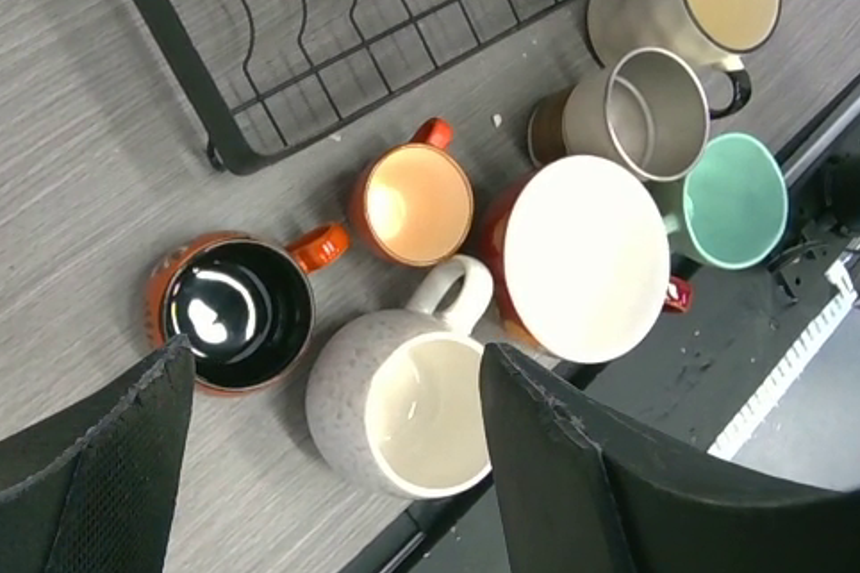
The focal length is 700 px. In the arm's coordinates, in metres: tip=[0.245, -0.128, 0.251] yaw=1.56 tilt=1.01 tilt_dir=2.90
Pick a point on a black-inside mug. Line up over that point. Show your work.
Black-inside mug: at (232, 313)
Going straight down, the gripper lands at: (188, 338)
Error right in the image ≈ 0.022 m
Error up in the image ≈ 0.014 m
Image right, in the arm's axes = (cos(yaw), sin(yaw)) = (cos(1.56), sin(1.56)) = (0.011, 1.000)
Image up, in the arm's axes = (-sin(yaw), cos(yaw)) = (-1.000, 0.011)
Move = error right · image right + error up · image up = 0.022 · (0.011, 1.000) + 0.014 · (-1.000, 0.011) = (-0.014, 0.022) m
Target = tip + move = (0.245, -0.128) + (-0.014, 0.022) = (0.231, -0.106) m
Distance to move = √((-0.014)² + 0.022²) = 0.026 m
Already lined up (within 0.02 m)? 0.026 ≥ 0.02, so no
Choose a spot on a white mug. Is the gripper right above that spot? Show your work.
White mug: at (407, 409)
Going straight down, the gripper lands at: (188, 338)
Error right in the image ≈ 0.125 m
Error up in the image ≈ -0.041 m
Image right, in the arm's axes = (cos(yaw), sin(yaw)) = (cos(1.56), sin(1.56)) = (0.011, 1.000)
Image up, in the arm's axes = (-sin(yaw), cos(yaw)) = (-1.000, 0.011)
Move = error right · image right + error up · image up = 0.125 · (0.011, 1.000) + (-0.041) · (-1.000, 0.011) = (0.042, 0.125) m
Target = tip + move = (0.245, -0.128) + (0.042, 0.125) = (0.287, -0.003) m
Distance to move = √(0.042² + 0.125²) = 0.132 m
Lined up (within 0.02 m)? 0.132 ≥ 0.02, so no
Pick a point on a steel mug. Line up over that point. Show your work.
Steel mug: at (652, 115)
Going straight down, the gripper lands at: (188, 338)
Error right in the image ≈ 0.279 m
Error up in the image ≈ 0.142 m
Image right, in the arm's axes = (cos(yaw), sin(yaw)) = (cos(1.56), sin(1.56)) = (0.011, 1.000)
Image up, in the arm's axes = (-sin(yaw), cos(yaw)) = (-1.000, 0.011)
Move = error right · image right + error up · image up = 0.279 · (0.011, 1.000) + 0.142 · (-1.000, 0.011) = (-0.139, 0.281) m
Target = tip + move = (0.245, -0.128) + (-0.139, 0.281) = (0.106, 0.153) m
Distance to move = √((-0.139)² + 0.281²) = 0.313 m
Already lined up (within 0.02 m)? 0.313 ≥ 0.02, so no
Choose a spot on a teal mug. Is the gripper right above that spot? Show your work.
Teal mug: at (734, 199)
Going straight down, the gripper lands at: (188, 338)
Error right in the image ≈ 0.368 m
Error up in the image ≈ 0.097 m
Image right, in the arm's axes = (cos(yaw), sin(yaw)) = (cos(1.56), sin(1.56)) = (0.011, 1.000)
Image up, in the arm's axes = (-sin(yaw), cos(yaw)) = (-1.000, 0.011)
Move = error right · image right + error up · image up = 0.368 · (0.011, 1.000) + 0.097 · (-1.000, 0.011) = (-0.093, 0.369) m
Target = tip + move = (0.245, -0.128) + (-0.093, 0.369) = (0.152, 0.241) m
Distance to move = √((-0.093)² + 0.369²) = 0.381 m
Lined up (within 0.02 m)? 0.381 ≥ 0.02, so no
